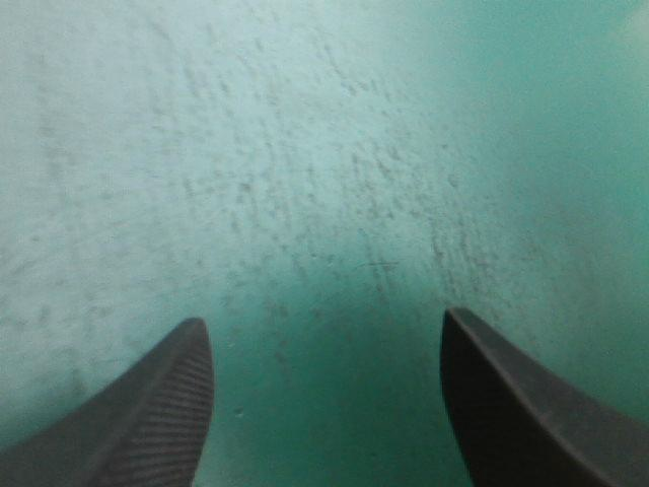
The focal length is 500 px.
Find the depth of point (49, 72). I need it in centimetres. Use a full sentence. The camera is separated from point (49, 72) by 20.5 cm.
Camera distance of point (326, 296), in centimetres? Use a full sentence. Measured from the camera, point (326, 296) is 24.4 cm away.
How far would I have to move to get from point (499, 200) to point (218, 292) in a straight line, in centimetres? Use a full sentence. The 3D distance between point (499, 200) and point (218, 292) comes to 21.6 cm.
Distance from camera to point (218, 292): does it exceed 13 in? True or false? False.
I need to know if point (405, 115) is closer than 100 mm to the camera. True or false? False.
